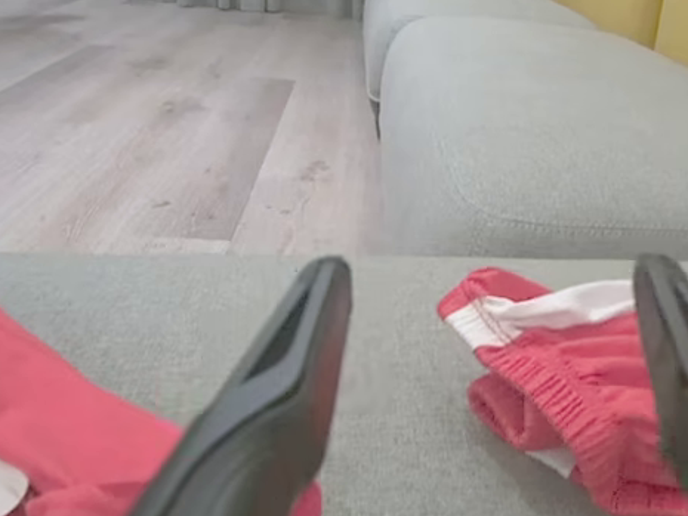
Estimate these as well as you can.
> From the camera's point of view, which is nearer: the surface at (558, 198) or the surface at (491, 135)?
The surface at (558, 198)
> Judging from the image, how far is the surface at (491, 135) from the surface at (24, 232)? Answer in inches.
About 34.5 inches
> how far apart the surface at (491, 396) and the surface at (373, 303)
Answer in inches.
About 4.9 inches
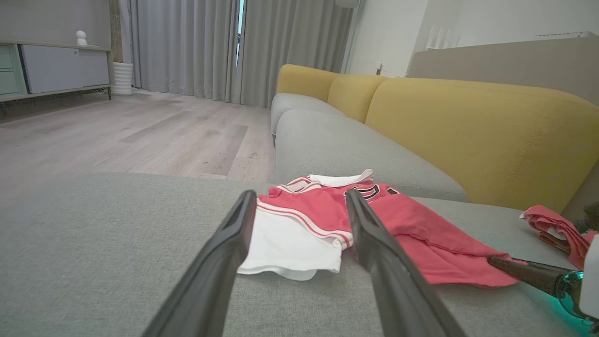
> From the camera's point of view, which is nearer: the surface at (325, 192) or the surface at (233, 64)?
The surface at (325, 192)
> Judging from the image, how far is the surface at (141, 31) from the surface at (243, 175)? Answer in inches.
About 121.9 inches
> how far apart the surface at (276, 74) and the surface at (233, 64)
Answer in inches.
About 24.7 inches
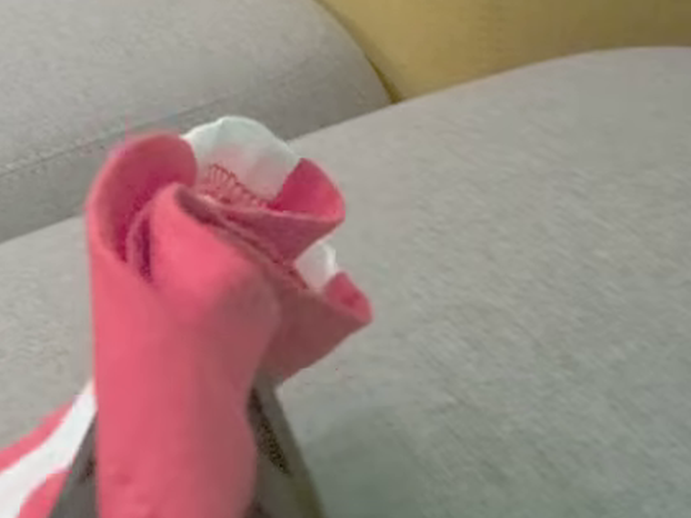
> From the camera's point of view, which is nearer: the surface at (106, 22) or the surface at (647, 176)?
The surface at (647, 176)
> Judging from the image, how far is the surface at (647, 176) from the surface at (561, 193)? Answer in inches.
About 1.2 inches
> how far apart the surface at (527, 239) and the surface at (565, 87)
Answer in inches.
About 4.7 inches
